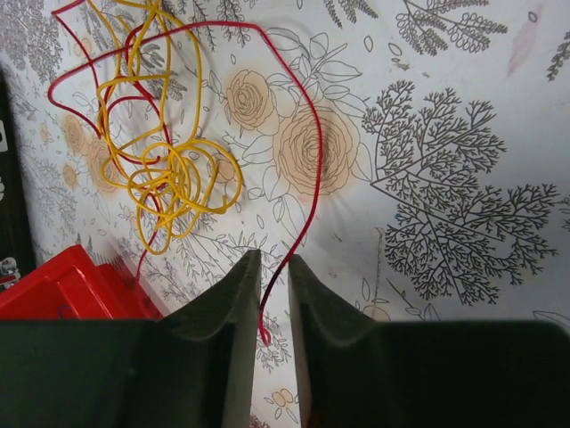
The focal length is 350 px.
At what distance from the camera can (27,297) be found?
0.784 ft

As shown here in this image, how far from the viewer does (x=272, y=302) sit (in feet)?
0.616

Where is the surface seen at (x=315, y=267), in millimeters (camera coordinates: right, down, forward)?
(18, 24, 166)

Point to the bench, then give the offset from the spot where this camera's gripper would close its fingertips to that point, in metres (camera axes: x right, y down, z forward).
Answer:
[463, 178], offset (0.066, -0.031, -0.029)

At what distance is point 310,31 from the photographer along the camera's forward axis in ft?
0.454

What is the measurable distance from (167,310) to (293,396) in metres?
0.107

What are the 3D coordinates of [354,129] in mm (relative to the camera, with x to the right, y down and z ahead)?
(30, -35, 138)

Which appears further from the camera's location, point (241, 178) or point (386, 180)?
point (241, 178)

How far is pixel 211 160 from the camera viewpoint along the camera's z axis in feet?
0.602

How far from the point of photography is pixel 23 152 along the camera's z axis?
1.060 ft

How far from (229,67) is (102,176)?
131mm

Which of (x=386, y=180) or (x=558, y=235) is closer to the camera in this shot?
(x=558, y=235)

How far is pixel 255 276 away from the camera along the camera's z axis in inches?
4.43

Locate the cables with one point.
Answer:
(179, 174)

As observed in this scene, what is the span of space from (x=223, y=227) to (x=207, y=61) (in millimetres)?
86

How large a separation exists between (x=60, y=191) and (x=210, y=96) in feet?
0.663

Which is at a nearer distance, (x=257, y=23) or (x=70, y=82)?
(x=257, y=23)

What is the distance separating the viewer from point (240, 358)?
6.9cm

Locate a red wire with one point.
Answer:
(320,152)

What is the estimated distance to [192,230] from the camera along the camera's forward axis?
0.690ft
